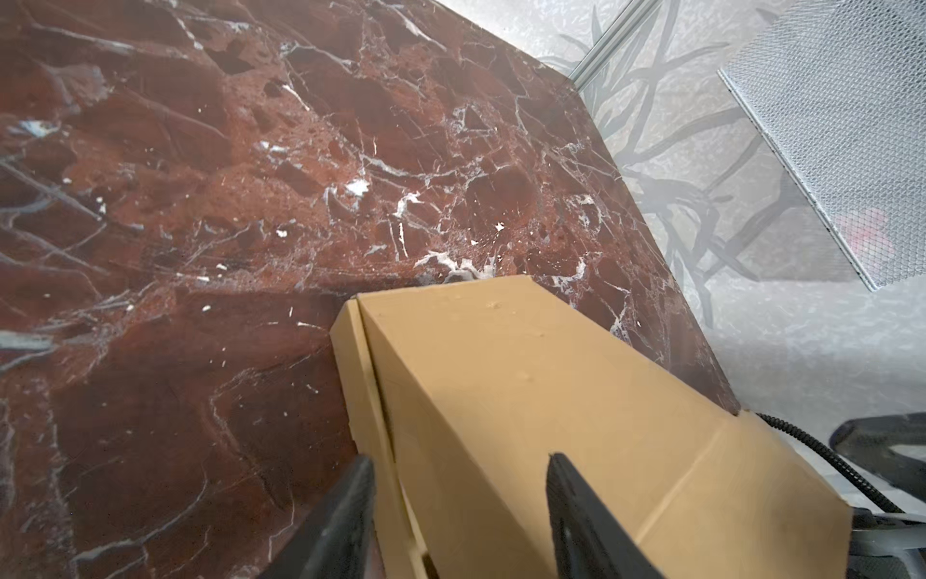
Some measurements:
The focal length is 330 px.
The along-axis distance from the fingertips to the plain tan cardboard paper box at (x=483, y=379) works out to 5.6 centimetres.
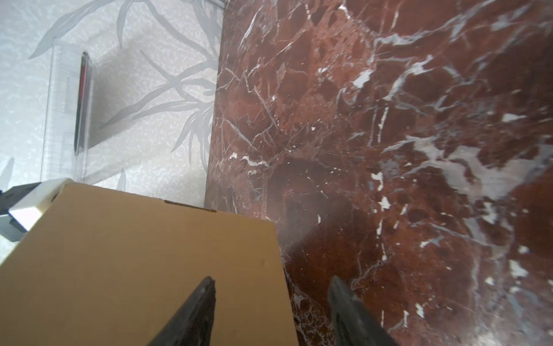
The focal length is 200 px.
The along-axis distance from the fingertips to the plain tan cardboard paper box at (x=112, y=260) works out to 2.0 centimetres.
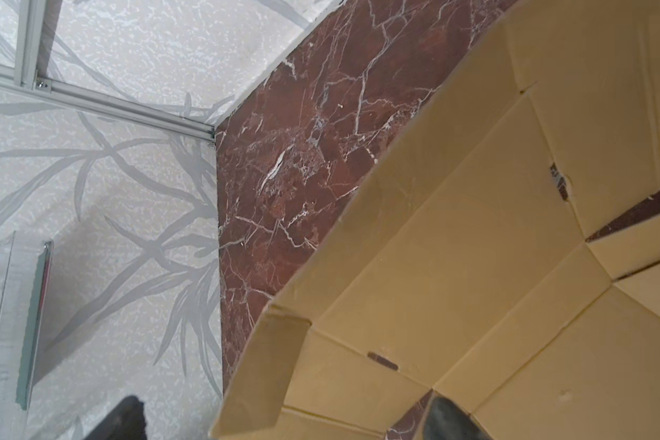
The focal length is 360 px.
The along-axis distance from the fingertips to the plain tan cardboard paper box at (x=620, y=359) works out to 11.8 centimetres.
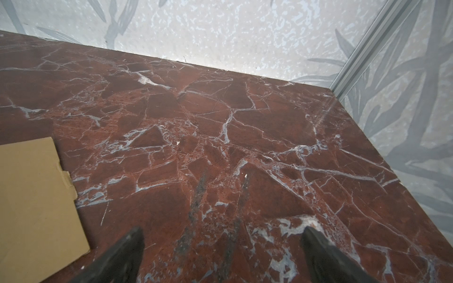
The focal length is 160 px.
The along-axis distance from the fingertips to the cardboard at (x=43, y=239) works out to 2.6 centimetres.
